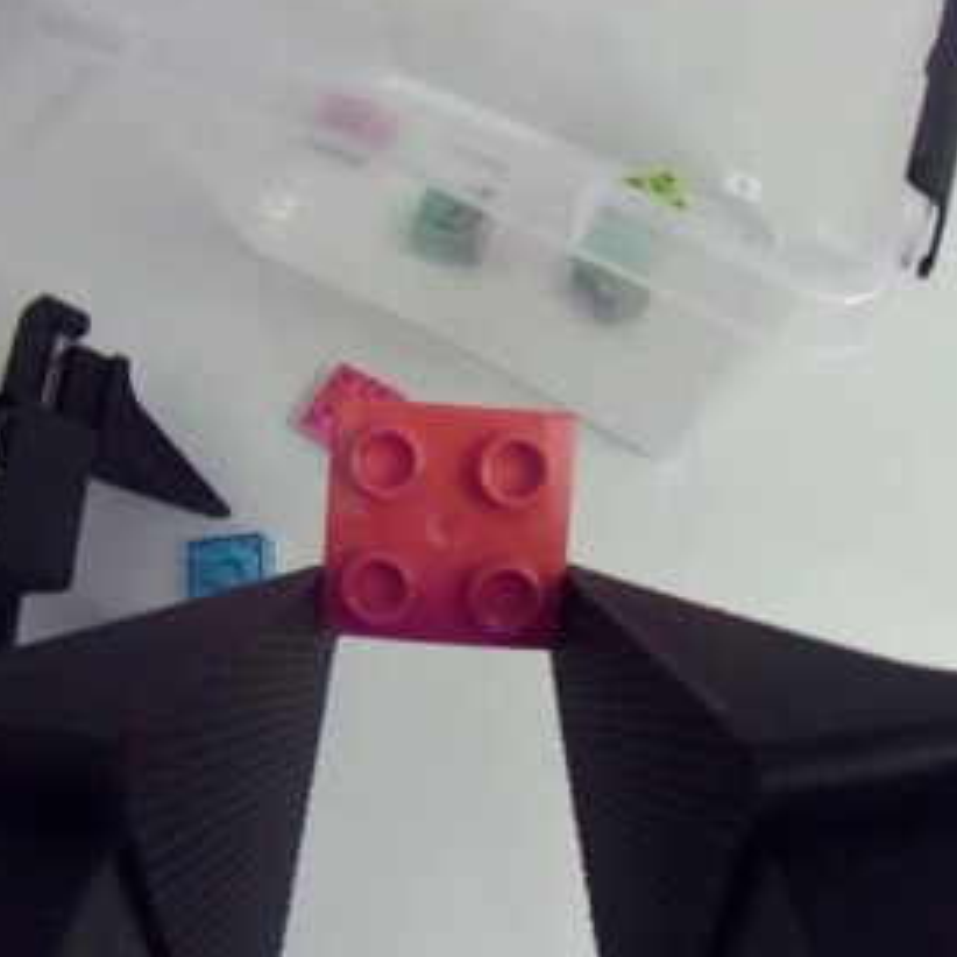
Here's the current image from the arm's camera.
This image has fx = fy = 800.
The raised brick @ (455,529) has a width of 0.03m.
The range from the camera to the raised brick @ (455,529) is 0.10m.
